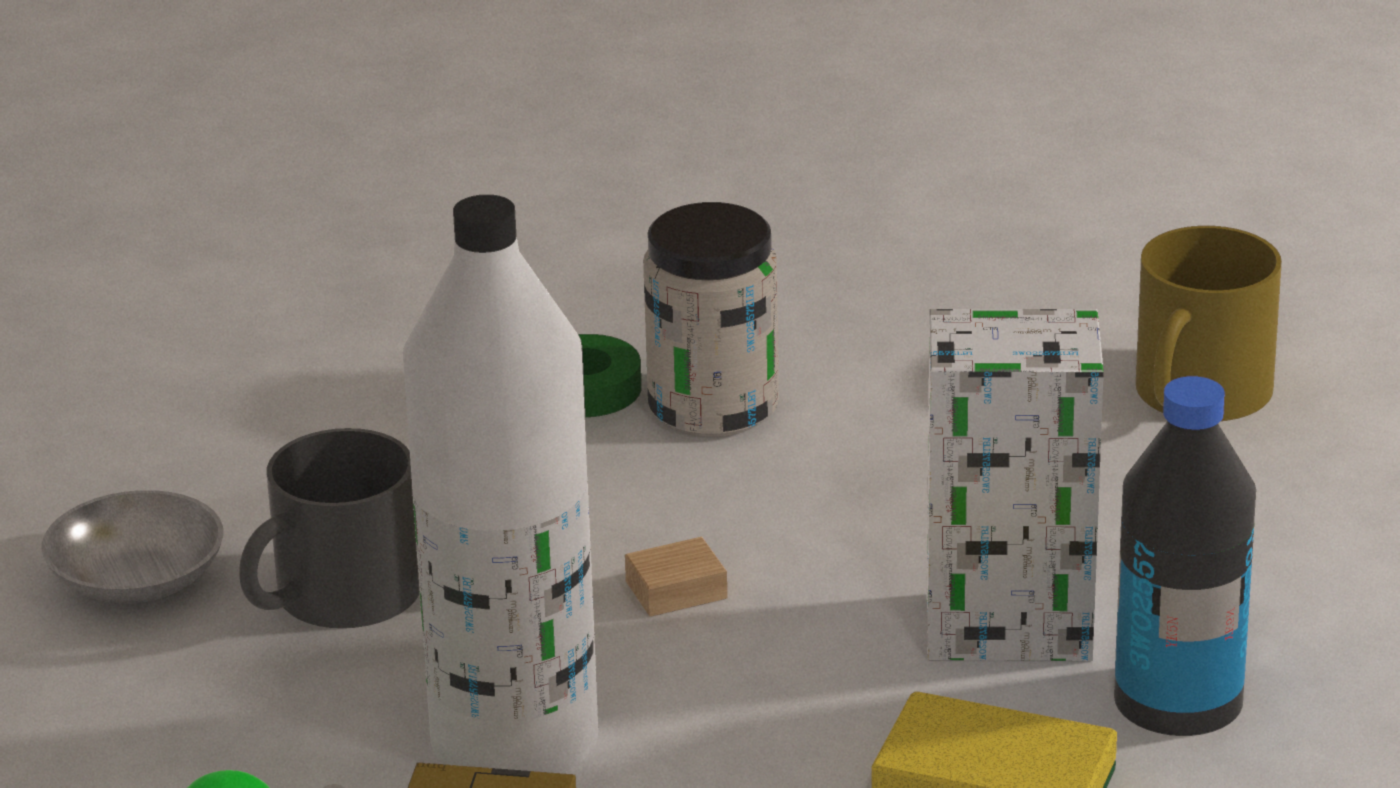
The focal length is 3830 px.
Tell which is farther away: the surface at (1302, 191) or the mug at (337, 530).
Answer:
the surface at (1302, 191)
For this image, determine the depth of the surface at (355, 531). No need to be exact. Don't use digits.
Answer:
two hundred six centimetres
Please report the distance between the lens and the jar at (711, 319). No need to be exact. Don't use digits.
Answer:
two hundred twenty-one centimetres
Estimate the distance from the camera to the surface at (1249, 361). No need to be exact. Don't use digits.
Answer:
two hundred twenty-four centimetres
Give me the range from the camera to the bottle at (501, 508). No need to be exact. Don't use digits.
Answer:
one hundred eighty-eight centimetres
